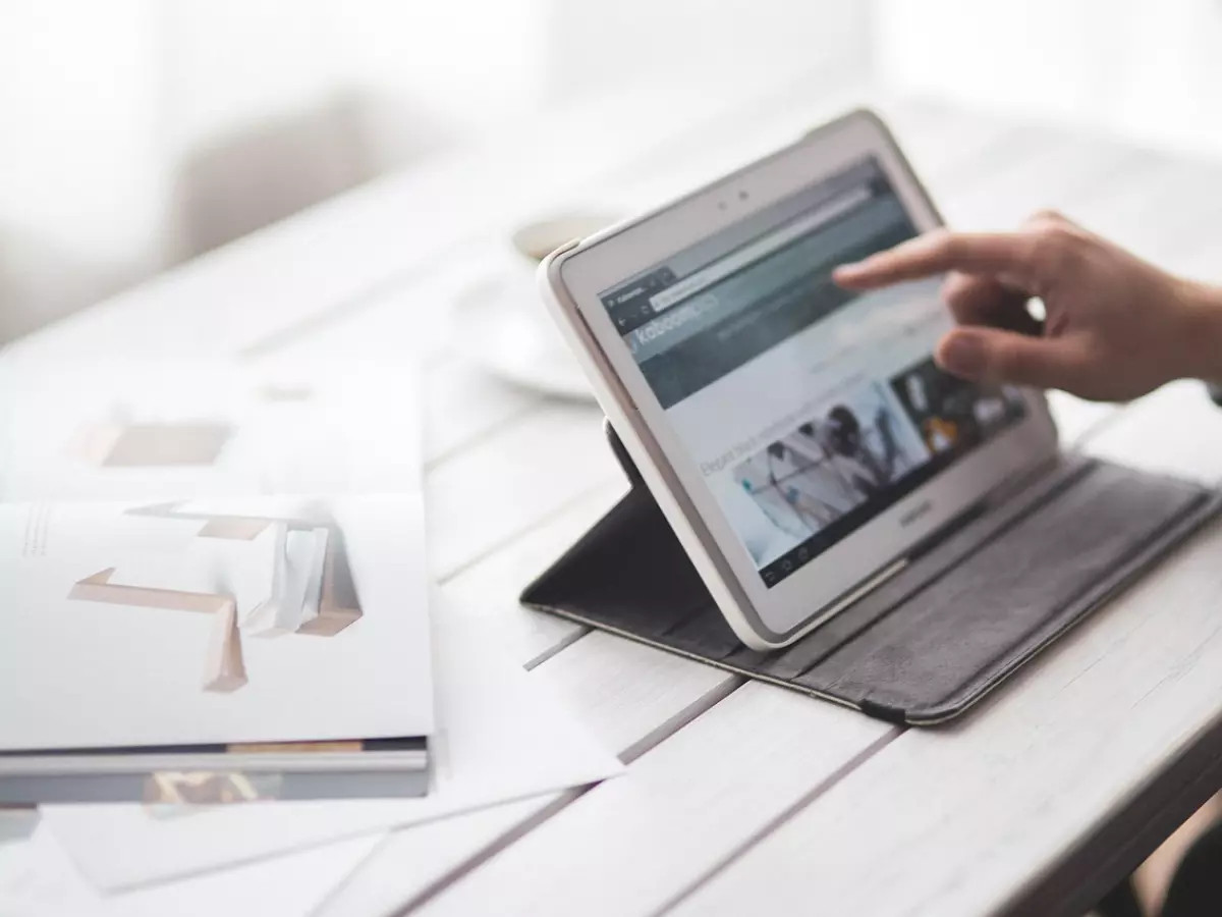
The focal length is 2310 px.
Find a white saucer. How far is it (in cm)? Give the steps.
Location: (514, 337)
Opposite edges: (463, 291), (592, 399)
Span in pixels = sqrt((592 - 463)^2 + (399 - 291)^2) = 168 px
Real span ≈ 8.7 cm
Distance = focal length * real span / span in pixels = 2310 * 8.7 / 168 = 119.6 cm
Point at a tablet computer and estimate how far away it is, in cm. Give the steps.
Location: (789, 379)
Opposite edges: (702, 189), (881, 581)
Span in pixels = sqrt((881 - 702)^2 + (581 - 189)^2) = 431 px
Real span ≈ 18.8 cm
Distance = focal length * real span / span in pixels = 2310 * 18.8 / 431 = 100.8 cm
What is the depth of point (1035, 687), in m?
0.933
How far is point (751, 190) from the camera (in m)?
1.030
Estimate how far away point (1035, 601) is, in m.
0.978
